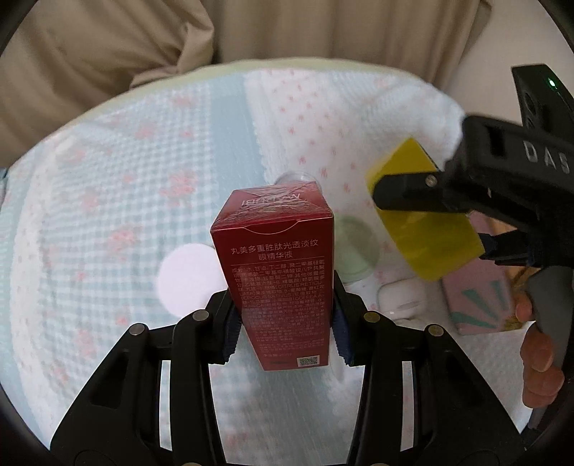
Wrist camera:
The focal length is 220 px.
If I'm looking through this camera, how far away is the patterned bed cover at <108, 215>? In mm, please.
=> about 233 millimeters
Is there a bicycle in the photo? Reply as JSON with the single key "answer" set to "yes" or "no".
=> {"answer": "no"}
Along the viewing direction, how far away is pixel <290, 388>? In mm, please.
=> about 171 millimeters
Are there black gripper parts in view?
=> Yes, there are.
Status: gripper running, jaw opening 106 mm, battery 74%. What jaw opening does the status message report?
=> The status message reports a jaw opening of 106 mm.
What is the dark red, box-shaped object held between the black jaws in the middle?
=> It is a dark red carton.
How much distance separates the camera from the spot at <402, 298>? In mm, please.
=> about 210 millimeters
